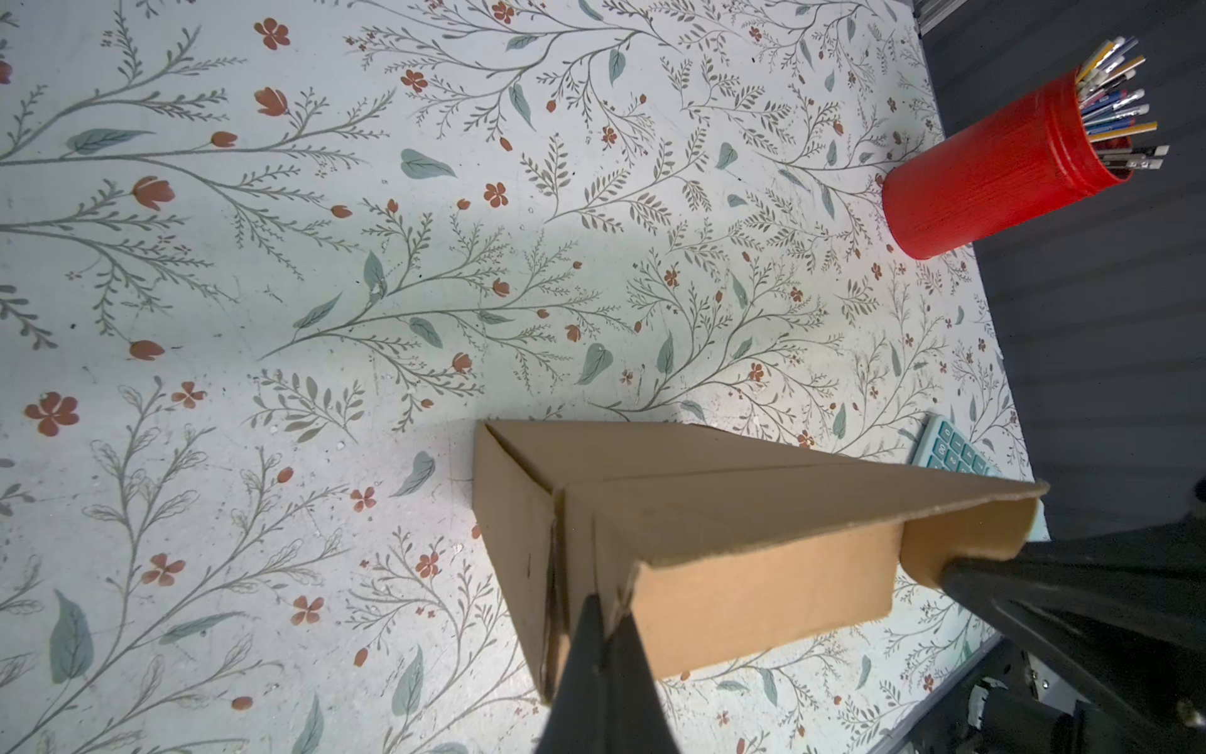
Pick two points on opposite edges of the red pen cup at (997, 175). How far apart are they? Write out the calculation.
Real span ≈ 9.7 cm
Endpoints: (973, 125), (1021, 222)
Span in the image = √((1021 - 973)² + (222 - 125)²) = 108 px
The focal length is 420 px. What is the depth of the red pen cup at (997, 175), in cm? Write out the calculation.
Distance from the camera = focal length · real span / span in the image = 420 · 9.7 / 108 = 37.7 cm
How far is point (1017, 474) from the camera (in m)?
0.513
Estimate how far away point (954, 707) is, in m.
0.396
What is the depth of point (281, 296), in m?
0.228
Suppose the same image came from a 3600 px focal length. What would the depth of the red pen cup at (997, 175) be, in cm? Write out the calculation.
Distance from the camera = focal length · real span / span in the image = 3600 · 9.7 / 108 = 323.3 cm
